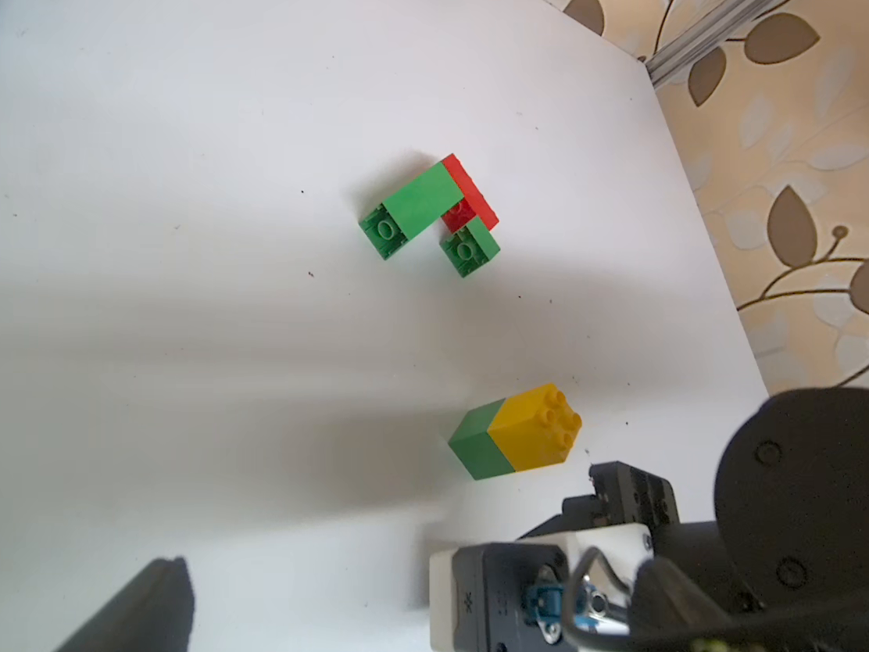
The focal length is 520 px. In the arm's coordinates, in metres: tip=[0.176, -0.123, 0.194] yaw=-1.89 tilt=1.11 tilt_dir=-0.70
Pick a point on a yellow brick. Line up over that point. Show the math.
Yellow brick: at (535, 426)
Where the gripper would land: (157, 598)
Offset right in the image ≈ 0.166 m
Offset up in the image ≈ 0.080 m
Image right, in the arm's axes = (cos(yaw), sin(yaw)) = (cos(-1.89), sin(-1.89)) = (-0.314, -0.949)
Image up, in the arm's axes = (-sin(yaw), cos(yaw)) = (0.949, -0.314)
Move = offset right * image right + offset up * image up = 0.166 * (-0.314, -0.949) + 0.080 * (0.949, -0.314) = (0.024, -0.183) m
New position = tip + move = (0.176, -0.123) + (0.024, -0.183) = (0.200, -0.306) m
Distance to move = sqrt(0.024^2 + (-0.183)^2) = 0.185 m
Lined up to begin with (within 0.02 m)? 0.185 >= 0.02, so no
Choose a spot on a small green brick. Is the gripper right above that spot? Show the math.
Small green brick: at (468, 247)
Where the gripper would land: (157, 598)
Offset right in the image ≈ 0.165 m
Offset up in the image ≈ 0.218 m
Image right, in the arm's axes = (cos(yaw), sin(yaw)) = (cos(-1.89), sin(-1.89)) = (-0.314, -0.949)
Image up, in the arm's axes = (-sin(yaw), cos(yaw)) = (0.949, -0.314)
Move = offset right * image right + offset up * image up = 0.165 * (-0.314, -0.949) + 0.218 * (0.949, -0.314) = (0.155, -0.225) m
New position = tip + move = (0.176, -0.123) + (0.155, -0.225) = (0.331, -0.348) m
Distance to move = sqrt(0.155^2 + (-0.225)^2) = 0.273 m
Lined up (within 0.02 m)? 0.273 >= 0.02, so no
